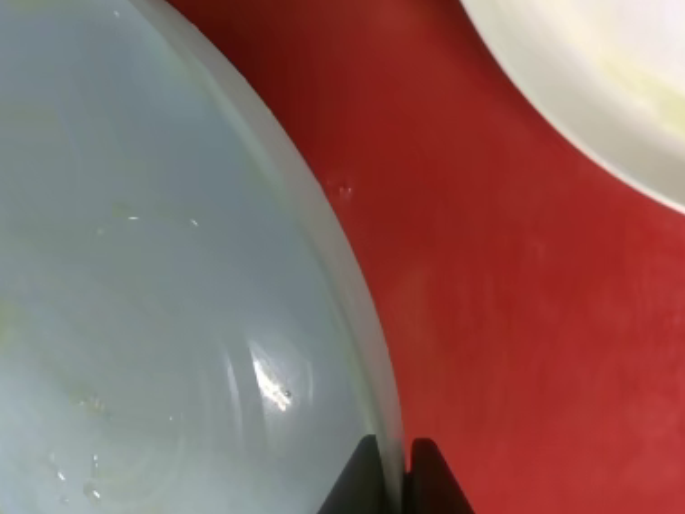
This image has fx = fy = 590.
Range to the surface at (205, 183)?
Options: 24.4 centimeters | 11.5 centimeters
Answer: 11.5 centimeters
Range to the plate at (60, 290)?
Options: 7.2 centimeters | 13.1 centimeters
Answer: 13.1 centimeters
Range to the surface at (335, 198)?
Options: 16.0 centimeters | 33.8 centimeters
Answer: 16.0 centimeters
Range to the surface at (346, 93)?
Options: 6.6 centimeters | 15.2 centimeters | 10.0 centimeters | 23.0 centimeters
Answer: 15.2 centimeters
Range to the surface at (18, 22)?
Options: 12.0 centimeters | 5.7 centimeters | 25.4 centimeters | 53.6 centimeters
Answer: 12.0 centimeters
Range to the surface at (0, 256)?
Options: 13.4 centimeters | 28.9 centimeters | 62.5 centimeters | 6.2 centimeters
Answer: 13.4 centimeters
